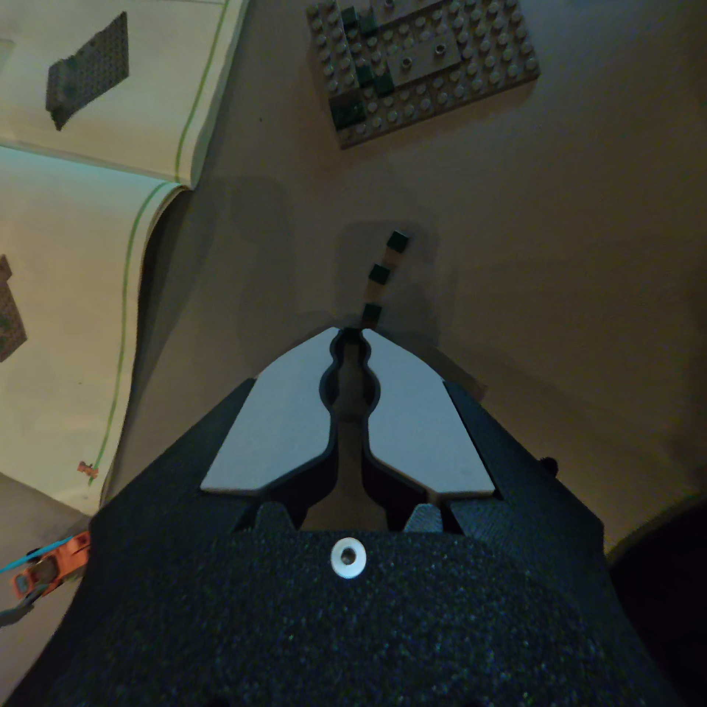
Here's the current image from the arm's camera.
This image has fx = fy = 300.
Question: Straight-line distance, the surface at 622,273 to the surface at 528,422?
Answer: 7.7cm

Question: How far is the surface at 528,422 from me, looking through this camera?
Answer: 13.5cm

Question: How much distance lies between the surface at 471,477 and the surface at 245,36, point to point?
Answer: 24.0cm

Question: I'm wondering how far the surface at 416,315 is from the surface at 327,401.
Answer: 7.0cm

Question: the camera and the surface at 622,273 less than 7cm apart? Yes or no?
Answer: No

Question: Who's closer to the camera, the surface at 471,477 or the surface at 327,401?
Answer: The surface at 471,477

